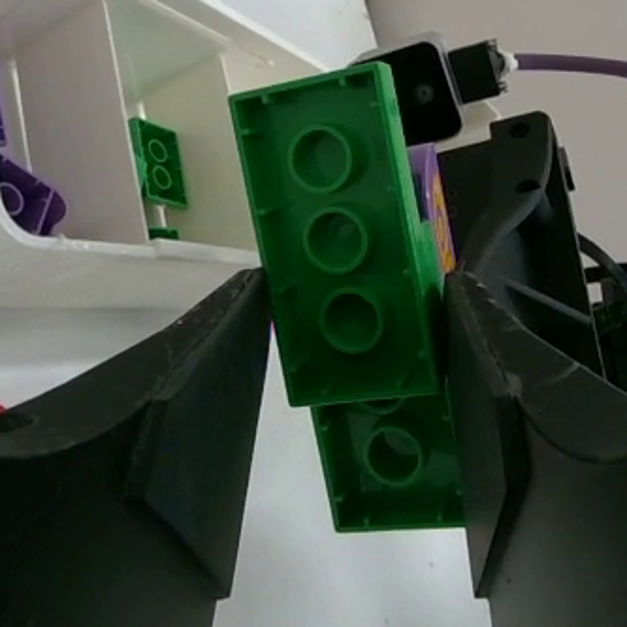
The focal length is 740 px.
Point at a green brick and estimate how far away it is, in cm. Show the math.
Pixel: (347, 251)
Opposite edges: (312, 77), (377, 398)
Size in the image = sqrt((377 - 312)^2 + (398 - 77)^2) = 328 px
Actual size: about 6.3 cm
Depth = focal length * actual size / size in the image = 740 * 6.3 / 328 = 14.2 cm
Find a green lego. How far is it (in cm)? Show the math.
Pixel: (155, 144)
Opposite edges: (152, 124), (165, 204)
Size in the image = sqrt((165 - 152)^2 + (204 - 124)^2) = 81 px
Actual size: about 4.5 cm
Depth = focal length * actual size / size in the image = 740 * 4.5 / 81 = 41.1 cm
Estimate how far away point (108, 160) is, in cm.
31.9
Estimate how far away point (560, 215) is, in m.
0.24
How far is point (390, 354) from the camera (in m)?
0.14
